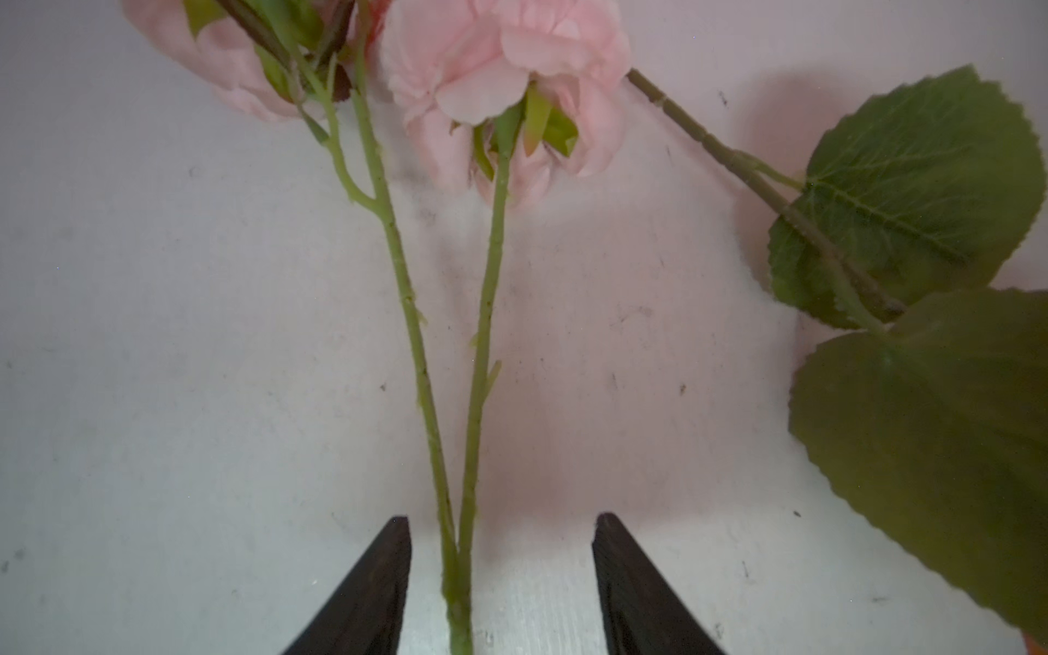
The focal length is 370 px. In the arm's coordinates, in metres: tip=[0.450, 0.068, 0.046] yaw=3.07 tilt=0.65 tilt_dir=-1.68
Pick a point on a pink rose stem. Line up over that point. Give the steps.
Pink rose stem: pixel (458, 539)
Spot straight below the gripper: (505, 501)
Error right in the picture ≈ -0.015 m
Error up in the picture ≈ -0.010 m
Picture right, in the arm's axes = (cos(yaw), sin(yaw)) = (cos(3.07), sin(3.07)) = (-0.997, 0.072)
Picture up, in the arm's axes = (-sin(yaw), cos(yaw)) = (-0.072, -0.997)
Move = error right × picture right + error up × picture up = -0.015 × (-0.997, 0.072) + (-0.010) × (-0.072, -0.997) = (0.016, 0.009) m
New position = tip + move = (0.450, 0.068) + (0.016, 0.009) = (0.466, 0.077) m
Length of the move = √(0.016² + 0.009²) = 0.018 m
Lined up already (within 0.02 m)? 0.018 < 0.02, so yes
